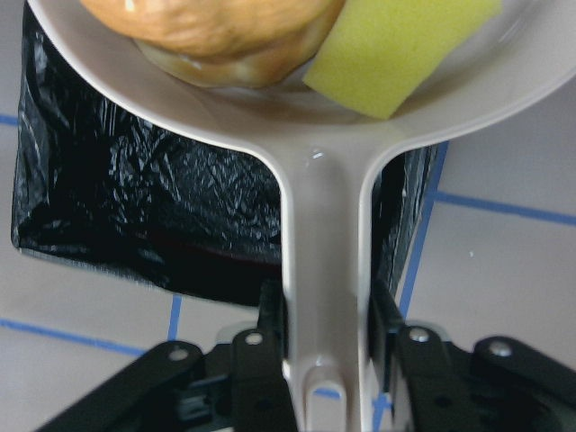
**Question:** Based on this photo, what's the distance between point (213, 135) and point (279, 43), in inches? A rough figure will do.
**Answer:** 2 in

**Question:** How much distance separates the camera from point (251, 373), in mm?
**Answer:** 96 mm

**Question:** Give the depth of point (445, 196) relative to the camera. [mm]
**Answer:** 405 mm

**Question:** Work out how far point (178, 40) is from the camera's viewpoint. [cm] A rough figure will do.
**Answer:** 15 cm

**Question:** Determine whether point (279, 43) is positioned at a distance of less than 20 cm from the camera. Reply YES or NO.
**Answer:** YES

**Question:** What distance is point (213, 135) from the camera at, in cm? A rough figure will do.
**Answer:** 15 cm

